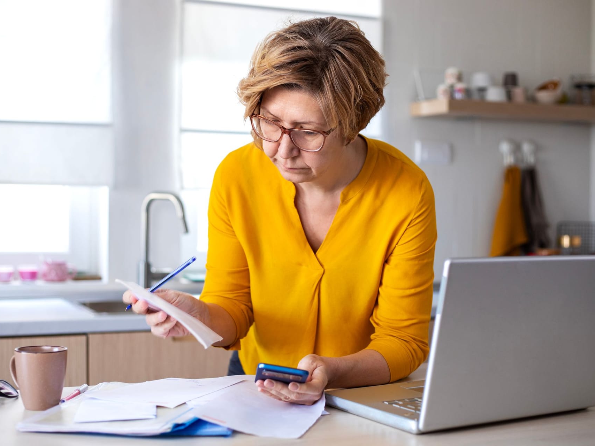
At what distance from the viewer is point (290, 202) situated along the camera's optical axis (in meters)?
1.54

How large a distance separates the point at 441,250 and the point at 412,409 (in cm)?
225

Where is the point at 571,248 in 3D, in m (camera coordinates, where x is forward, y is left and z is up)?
(3.41, -1.36, -0.13)

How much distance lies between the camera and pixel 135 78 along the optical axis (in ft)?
9.11

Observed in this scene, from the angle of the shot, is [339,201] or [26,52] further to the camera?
[26,52]

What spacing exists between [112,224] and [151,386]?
5.46ft

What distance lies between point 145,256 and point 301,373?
5.49ft

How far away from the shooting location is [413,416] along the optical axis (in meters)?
1.00

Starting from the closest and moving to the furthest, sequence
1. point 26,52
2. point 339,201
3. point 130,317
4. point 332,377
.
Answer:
1. point 332,377
2. point 339,201
3. point 130,317
4. point 26,52

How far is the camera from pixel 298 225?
1522 millimetres

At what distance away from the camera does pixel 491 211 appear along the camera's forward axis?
3.36 m

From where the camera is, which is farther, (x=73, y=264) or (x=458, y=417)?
(x=73, y=264)

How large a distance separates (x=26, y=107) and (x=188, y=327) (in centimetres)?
191

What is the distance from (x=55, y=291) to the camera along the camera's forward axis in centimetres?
264

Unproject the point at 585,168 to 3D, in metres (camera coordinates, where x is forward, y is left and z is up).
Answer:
(3.62, -1.52, 0.29)

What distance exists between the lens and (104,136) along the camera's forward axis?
2.72 m

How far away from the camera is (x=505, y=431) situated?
100 centimetres

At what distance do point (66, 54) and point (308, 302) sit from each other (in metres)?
1.71

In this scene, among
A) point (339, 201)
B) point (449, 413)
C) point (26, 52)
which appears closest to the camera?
point (449, 413)

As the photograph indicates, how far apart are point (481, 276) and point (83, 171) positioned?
209 centimetres

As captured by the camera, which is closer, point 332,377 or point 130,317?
point 332,377

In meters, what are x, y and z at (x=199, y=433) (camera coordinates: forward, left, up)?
(0.95, 0.14, -0.29)

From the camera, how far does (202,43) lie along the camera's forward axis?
2.88 metres
